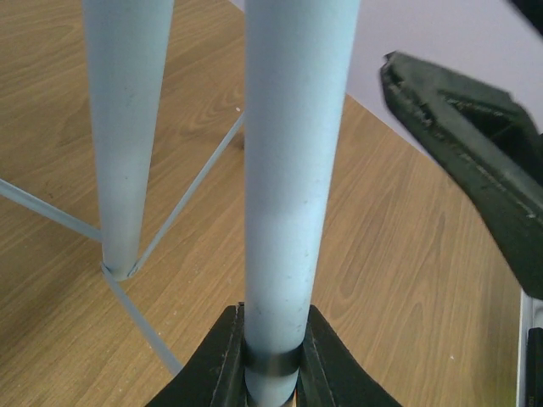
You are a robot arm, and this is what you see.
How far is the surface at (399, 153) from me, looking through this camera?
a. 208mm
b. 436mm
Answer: b
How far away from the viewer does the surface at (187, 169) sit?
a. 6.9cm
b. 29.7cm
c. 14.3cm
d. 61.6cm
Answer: b
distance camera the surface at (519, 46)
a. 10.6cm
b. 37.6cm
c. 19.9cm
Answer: b
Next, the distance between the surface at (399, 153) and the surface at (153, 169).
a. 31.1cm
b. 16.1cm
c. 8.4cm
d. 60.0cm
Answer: a
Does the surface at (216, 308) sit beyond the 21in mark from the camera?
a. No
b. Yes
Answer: a
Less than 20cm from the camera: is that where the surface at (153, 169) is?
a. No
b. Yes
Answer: a
